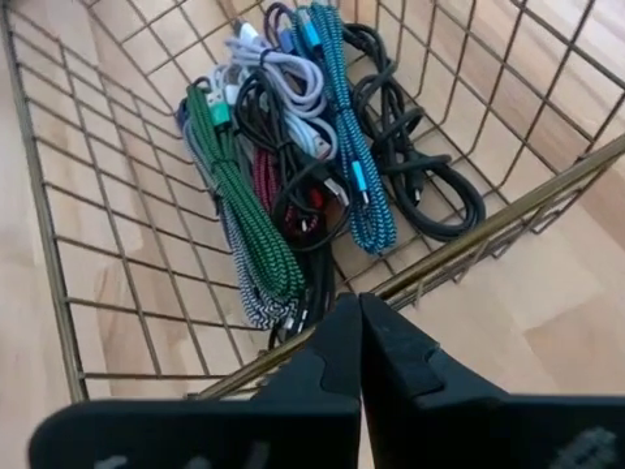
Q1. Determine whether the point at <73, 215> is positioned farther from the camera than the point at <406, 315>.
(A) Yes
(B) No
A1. (A)

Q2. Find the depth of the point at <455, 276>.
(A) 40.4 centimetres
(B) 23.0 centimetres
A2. (B)

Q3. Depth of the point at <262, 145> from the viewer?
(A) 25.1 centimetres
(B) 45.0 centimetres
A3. (A)

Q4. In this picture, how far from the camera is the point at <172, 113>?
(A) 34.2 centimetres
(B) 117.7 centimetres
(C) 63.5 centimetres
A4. (A)

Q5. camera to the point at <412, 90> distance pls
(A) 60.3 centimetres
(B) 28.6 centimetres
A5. (B)

